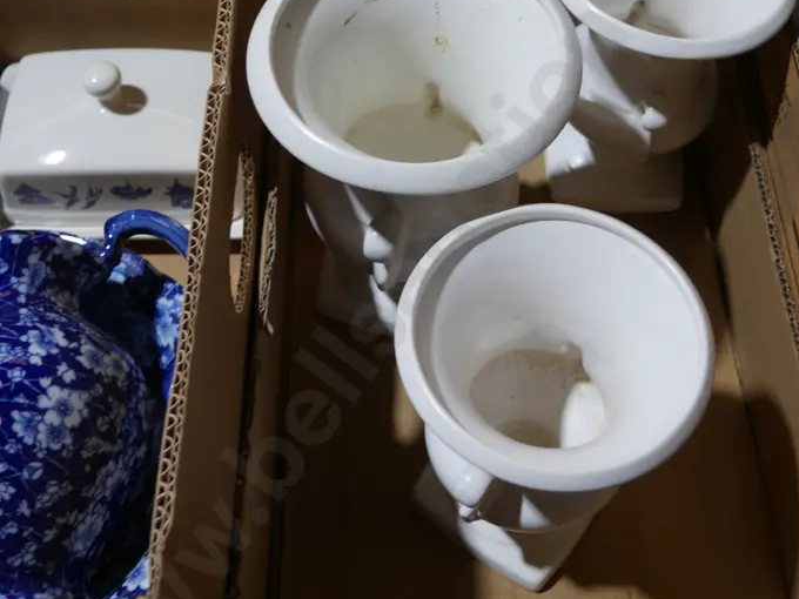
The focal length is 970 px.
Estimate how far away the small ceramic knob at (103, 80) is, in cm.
57.8
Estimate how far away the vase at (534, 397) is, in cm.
47.0
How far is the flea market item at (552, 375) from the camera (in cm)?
47.0
